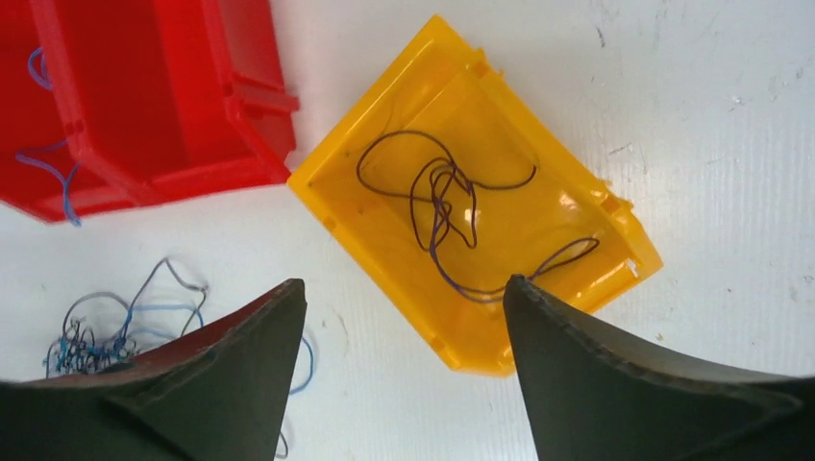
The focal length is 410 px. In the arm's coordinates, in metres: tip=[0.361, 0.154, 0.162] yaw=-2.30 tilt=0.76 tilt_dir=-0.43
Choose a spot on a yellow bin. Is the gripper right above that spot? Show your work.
Yellow bin: at (454, 197)
Spot straight below the gripper: (456, 223)
Offset right in the picture ≈ -0.002 m
Offset up in the picture ≈ 0.019 m
Picture right, in the arm's axes = (cos(yaw), sin(yaw)) = (cos(-2.30), sin(-2.30)) = (-0.666, -0.746)
Picture up, in the arm's axes = (-sin(yaw), cos(yaw)) = (0.746, -0.666)
Move = offset right · picture right + offset up · picture up = -0.002 · (-0.666, -0.746) + 0.019 · (0.746, -0.666) = (0.016, -0.011) m
Target = tip + move = (0.361, 0.154) + (0.016, -0.011) = (0.377, 0.143) m
Distance to move = √(0.016² + (-0.011)²) = 0.019 m
Lined up (within 0.02 m)? 0.019 < 0.02, so yes
